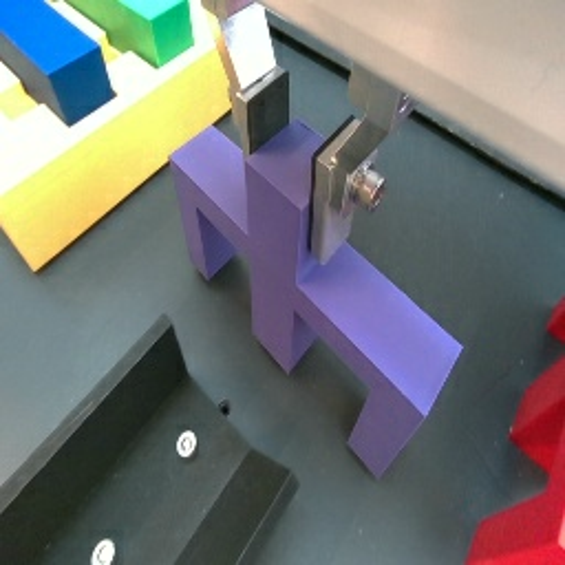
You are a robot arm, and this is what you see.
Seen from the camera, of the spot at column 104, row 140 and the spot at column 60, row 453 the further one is the spot at column 104, row 140.
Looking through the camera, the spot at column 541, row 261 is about 25.7 centimeters away.
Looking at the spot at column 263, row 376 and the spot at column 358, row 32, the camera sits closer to the spot at column 358, row 32.
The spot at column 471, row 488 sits 18.3 centimeters from the camera.
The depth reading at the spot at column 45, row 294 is 23.1 centimeters.
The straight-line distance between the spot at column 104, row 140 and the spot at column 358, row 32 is 21.4 centimeters.
